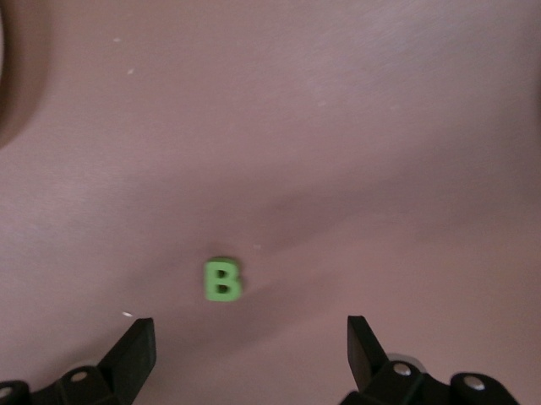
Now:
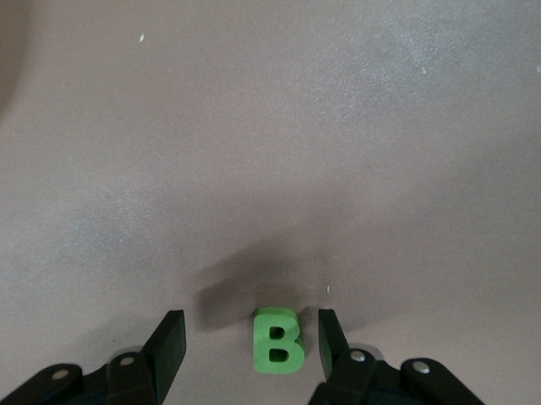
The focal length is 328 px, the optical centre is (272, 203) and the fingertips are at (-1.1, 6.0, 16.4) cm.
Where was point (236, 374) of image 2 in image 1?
[193, 302]
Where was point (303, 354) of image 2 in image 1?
[240, 288]
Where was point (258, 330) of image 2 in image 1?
[208, 272]
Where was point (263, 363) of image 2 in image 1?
[212, 294]
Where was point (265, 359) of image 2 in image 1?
[214, 291]
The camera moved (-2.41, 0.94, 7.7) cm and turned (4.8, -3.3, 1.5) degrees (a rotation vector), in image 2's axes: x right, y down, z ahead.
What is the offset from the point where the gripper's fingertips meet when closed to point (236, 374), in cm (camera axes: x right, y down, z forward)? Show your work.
Same point in image 1: (193, 302)
Lens distortion: small
Without the rotation = (193, 302) rotated by (-4.8, 3.3, -1.5) degrees = (214, 333)
Shift in y = 333 − 374 = -41 px
Pixels from centre = 333 − 203 = 130 px
Depth = (focal length × move down − pixels from centre × move ahead) ÷ shift = (328 × 0.94 − 130 × 7.7) ÷ (-41) = (308.32 − 1001) ÷ (-41) = -692.68 ÷ (-41) = 16.9 cm
Right of the camera = (x − centre x) × depth ÷ focal length = (236 − 272) × 16.9 ÷ 328 = -1.9 cm
Down from the camera = (y − centre y) × depth ÷ focal length = (374 − 203) × 16.9 ÷ 328 = 8.8 cm
Offset = (right, down, depth) − fingertips = (-1.9, 8.8, 16.9) − (-1.1, 6.0, 16.4) = (-0.8, 2.8, 0.5) cm
Between the fingers? no
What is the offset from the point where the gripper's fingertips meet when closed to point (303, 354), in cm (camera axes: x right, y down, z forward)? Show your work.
Same point in image 1: (240, 288)
Lens distortion: small
Without the rotation = (240, 288) rotated by (-4.8, 3.3, -1.5) degrees = (261, 318)
Shift in x = 261 − 303 = -42 px
Pixels from centre = 261 − 272 = -11 px
Depth = (focal length × move right − pixels from centre × move ahead) ÷ shift = (328 × (-2.41) − (-11) × 7.7) ÷ (-42) = (-790.48 − (-84.7)) ÷ (-42) = -705.78 ÷ (-42) = 16.8 cm
Right of the camera = (x − centre x) × depth ÷ focal length = (303 − 272) × 16.8 ÷ 328 = 1.6 cm
Down from the camera = (y − centre y) × depth ÷ focal length = (354 − 203) × 16.8 ÷ 328 = 7.7 cm
Offset = (right, down, depth) − fingertips = (1.6, 7.7, 16.8) − (-1.1, 6.0, 16.4) = (2.7, 1.7, 0.4) cm
Between the fingers? no
